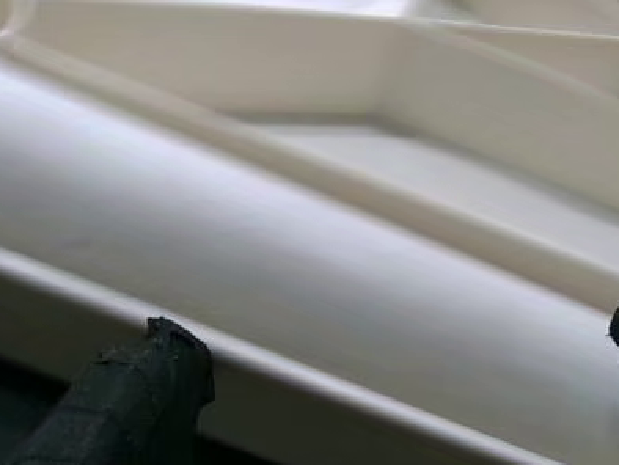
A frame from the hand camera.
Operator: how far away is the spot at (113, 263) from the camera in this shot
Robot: 0.114 metres.
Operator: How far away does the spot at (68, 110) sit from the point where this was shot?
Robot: 0.124 metres.
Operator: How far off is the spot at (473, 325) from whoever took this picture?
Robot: 0.112 metres.
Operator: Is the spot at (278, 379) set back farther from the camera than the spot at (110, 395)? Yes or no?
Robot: Yes.
